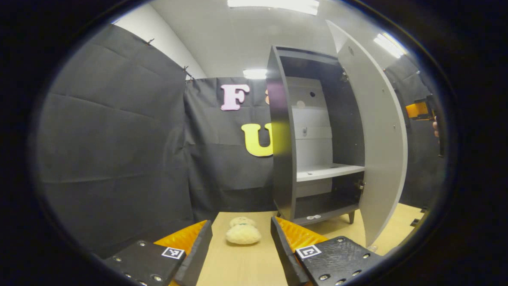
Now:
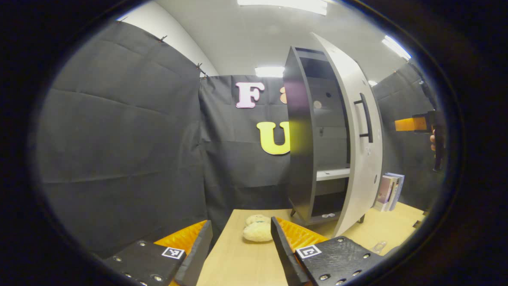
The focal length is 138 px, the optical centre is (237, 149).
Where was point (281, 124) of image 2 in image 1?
[266, 125]
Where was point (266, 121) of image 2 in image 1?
[251, 123]
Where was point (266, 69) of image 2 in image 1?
[253, 71]
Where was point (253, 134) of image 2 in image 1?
[238, 136]
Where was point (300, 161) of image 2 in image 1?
[283, 163]
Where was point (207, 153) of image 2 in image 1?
[192, 156]
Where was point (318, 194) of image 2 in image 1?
[300, 195]
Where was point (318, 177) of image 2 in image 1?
[299, 178]
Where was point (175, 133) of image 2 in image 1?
[159, 136]
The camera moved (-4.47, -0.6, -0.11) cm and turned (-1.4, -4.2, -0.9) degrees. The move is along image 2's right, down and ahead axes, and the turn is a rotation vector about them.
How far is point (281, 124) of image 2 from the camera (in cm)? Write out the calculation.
Match in image 1: (266, 125)
Lens distortion: small
Corrected for the turn = (266, 125) rotated by (1.4, 4.2, 0.9) degrees = (277, 122)
Disparity in x = 277 − 281 = -4 px, too small to triangulate
Depth ≈ 112.9 cm
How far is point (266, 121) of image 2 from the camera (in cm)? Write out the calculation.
Match in image 1: (251, 123)
Lens distortion: small
Corrected for the turn = (251, 123) rotated by (1.4, 4.2, 0.9) degrees = (262, 120)
Disparity in x = 262 − 266 = -4 px, too small to triangulate
Depth ≈ 114.3 cm
